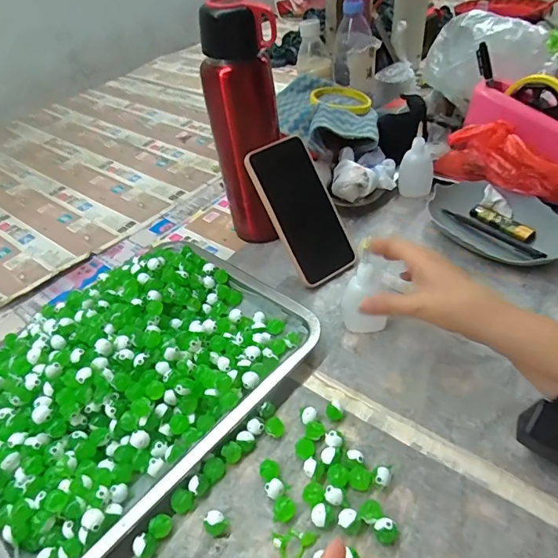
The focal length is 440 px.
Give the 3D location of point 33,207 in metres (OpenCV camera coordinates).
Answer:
(-0.384, -0.113, 0.701)

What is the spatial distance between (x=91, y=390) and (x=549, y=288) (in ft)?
1.479

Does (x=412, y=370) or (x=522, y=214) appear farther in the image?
(x=522, y=214)

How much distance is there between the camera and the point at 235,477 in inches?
13.99

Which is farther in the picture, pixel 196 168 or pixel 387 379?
pixel 196 168

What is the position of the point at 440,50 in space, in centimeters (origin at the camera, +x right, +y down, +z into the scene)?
(23.5, -33.4, 63.0)

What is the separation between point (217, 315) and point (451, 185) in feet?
1.154

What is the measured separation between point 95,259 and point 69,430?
273 mm

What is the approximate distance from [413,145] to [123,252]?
408 mm

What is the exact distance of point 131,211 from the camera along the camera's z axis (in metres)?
0.666

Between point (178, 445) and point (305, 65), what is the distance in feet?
2.002

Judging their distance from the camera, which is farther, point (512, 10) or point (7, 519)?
point (512, 10)

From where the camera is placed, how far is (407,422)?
368 mm

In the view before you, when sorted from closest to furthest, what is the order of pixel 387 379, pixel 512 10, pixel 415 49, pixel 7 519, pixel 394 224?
pixel 7 519 < pixel 387 379 < pixel 394 224 < pixel 415 49 < pixel 512 10

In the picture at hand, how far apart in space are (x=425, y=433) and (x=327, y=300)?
17.4cm

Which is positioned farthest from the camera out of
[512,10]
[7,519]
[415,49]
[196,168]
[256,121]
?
[512,10]

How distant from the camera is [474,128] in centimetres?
54.5

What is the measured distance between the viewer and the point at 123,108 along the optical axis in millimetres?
956

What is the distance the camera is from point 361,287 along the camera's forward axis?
407mm

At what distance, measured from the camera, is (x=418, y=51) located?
92.8 cm

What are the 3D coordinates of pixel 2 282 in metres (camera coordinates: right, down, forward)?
(-0.350, 0.004, 0.571)

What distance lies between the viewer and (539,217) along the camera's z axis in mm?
509

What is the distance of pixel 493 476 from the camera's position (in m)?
0.327
